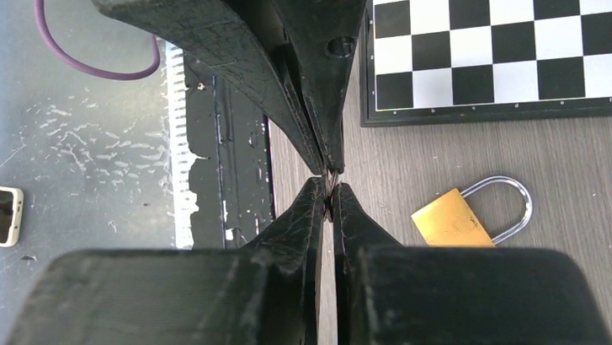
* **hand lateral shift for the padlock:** 10.3 cm to the right
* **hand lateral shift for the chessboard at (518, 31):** 16.4 cm to the right
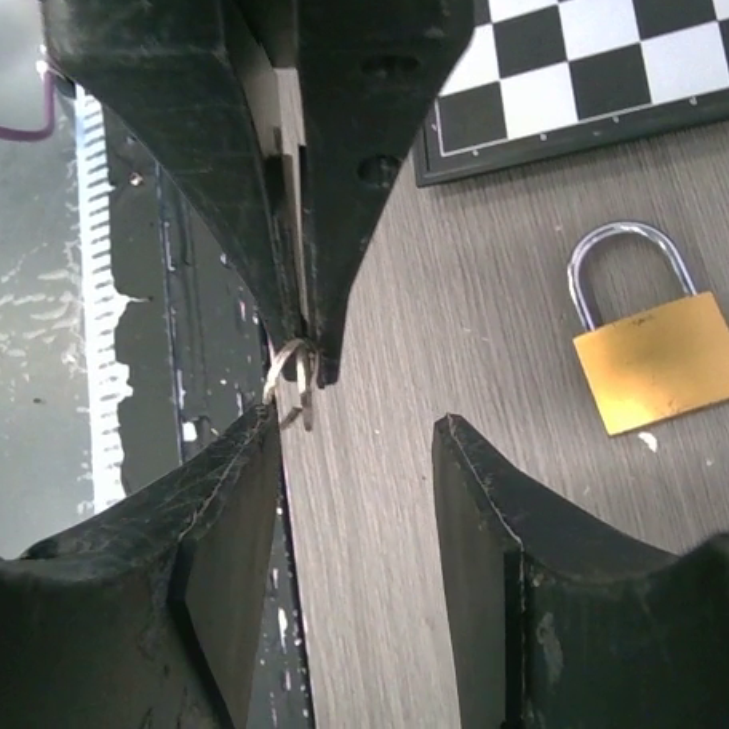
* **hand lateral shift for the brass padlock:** 13.7 cm to the right
